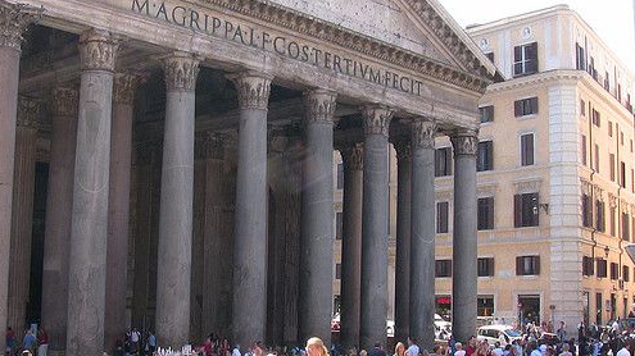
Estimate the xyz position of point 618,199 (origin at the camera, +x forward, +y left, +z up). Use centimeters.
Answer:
(4643, -1509, -107)

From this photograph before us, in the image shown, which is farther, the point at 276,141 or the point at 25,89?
the point at 276,141

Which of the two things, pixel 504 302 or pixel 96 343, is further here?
pixel 504 302

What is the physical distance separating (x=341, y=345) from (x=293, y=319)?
4109mm

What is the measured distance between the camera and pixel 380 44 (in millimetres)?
26701

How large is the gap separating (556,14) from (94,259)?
29.0 meters

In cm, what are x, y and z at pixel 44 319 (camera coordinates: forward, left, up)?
(2377, 716, -371)

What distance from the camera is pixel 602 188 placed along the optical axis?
1728 inches

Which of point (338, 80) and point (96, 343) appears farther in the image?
point (338, 80)

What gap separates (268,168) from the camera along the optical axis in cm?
3266

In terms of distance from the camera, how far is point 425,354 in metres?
23.1

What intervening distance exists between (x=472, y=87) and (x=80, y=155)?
15.1 m

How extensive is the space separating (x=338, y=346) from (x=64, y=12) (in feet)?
44.1

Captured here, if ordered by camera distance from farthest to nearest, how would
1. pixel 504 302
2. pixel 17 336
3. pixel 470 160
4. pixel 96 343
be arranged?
pixel 504 302, pixel 470 160, pixel 17 336, pixel 96 343

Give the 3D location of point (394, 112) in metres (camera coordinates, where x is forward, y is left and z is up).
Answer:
(27.71, -2.31, 1.98)

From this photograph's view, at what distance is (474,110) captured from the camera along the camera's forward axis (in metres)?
30.7

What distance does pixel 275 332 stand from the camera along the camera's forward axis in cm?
3218

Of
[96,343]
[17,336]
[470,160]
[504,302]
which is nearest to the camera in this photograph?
[96,343]

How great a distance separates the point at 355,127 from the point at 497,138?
12969 mm

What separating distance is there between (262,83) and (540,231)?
21323 millimetres

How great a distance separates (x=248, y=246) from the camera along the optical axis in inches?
894

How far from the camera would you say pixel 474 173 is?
98.9 feet

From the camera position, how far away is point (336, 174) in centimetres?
4741
